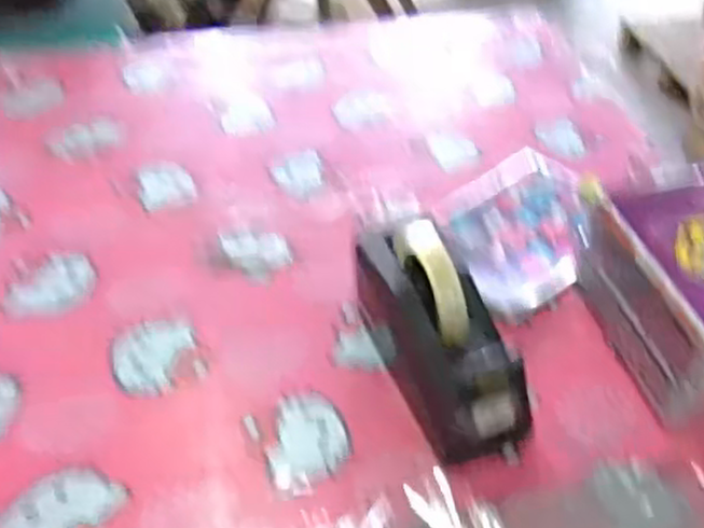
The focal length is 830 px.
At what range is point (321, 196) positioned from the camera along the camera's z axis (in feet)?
3.040

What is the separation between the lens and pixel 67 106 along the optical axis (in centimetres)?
110.7

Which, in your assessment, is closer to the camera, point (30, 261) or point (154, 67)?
point (30, 261)

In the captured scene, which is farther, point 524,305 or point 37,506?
point 524,305

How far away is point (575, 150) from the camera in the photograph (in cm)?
98.4

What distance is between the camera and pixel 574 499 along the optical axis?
2.005 feet

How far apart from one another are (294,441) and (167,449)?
0.095 metres

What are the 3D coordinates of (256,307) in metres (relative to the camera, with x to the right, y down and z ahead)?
(-0.080, 0.039, 0.804)

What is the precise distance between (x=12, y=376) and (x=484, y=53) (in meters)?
0.754

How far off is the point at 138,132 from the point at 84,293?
0.948 ft

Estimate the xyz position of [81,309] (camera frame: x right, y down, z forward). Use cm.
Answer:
(-22.9, 4.0, 81.6)

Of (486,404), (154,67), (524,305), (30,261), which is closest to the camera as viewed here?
(486,404)

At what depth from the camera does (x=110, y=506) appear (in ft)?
2.147

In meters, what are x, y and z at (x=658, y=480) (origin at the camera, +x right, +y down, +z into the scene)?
(0.233, 0.165, 0.605)

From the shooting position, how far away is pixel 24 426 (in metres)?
0.719

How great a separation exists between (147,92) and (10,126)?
0.520 ft

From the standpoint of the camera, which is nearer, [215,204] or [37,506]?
[37,506]

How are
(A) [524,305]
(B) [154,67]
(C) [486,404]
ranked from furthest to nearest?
1. (B) [154,67]
2. (A) [524,305]
3. (C) [486,404]

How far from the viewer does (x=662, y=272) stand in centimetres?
62.6

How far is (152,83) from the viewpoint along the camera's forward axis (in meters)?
1.148

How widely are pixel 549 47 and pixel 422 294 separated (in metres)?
0.682

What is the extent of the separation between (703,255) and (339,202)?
406 millimetres

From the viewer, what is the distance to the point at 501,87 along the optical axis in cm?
111.5
